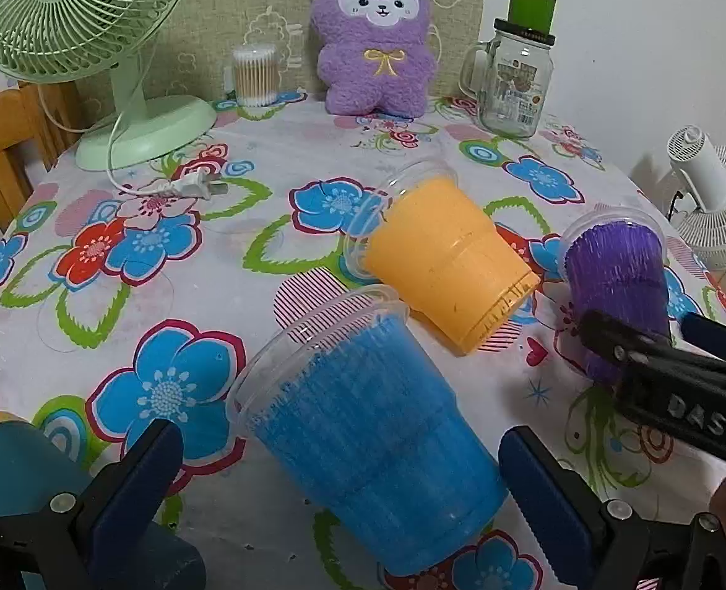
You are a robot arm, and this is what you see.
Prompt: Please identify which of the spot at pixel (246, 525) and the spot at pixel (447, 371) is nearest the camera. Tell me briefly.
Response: The spot at pixel (246, 525) is the nearer one.

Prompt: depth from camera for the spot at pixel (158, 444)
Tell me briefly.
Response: Roughly 8.8 cm from the viewpoint.

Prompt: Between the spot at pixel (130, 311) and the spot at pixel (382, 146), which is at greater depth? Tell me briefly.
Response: The spot at pixel (382, 146) is farther.

